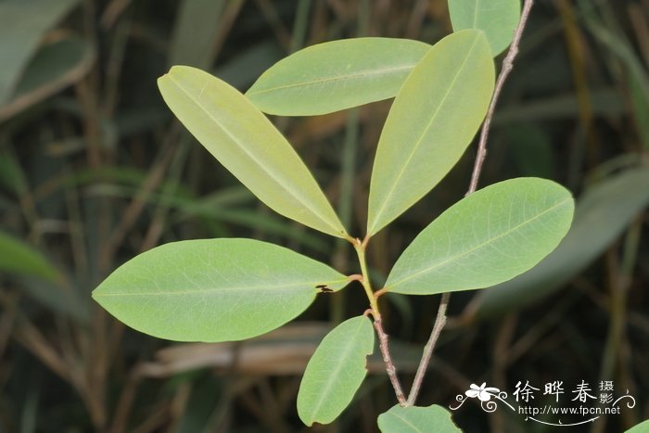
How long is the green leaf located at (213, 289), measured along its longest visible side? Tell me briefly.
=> 7.2 cm, roughly.
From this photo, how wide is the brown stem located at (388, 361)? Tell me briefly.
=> 0.2 cm, roughly.
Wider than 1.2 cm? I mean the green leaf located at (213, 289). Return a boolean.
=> True
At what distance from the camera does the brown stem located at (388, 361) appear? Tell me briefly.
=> Roughly 36.2 cm from the viewpoint.
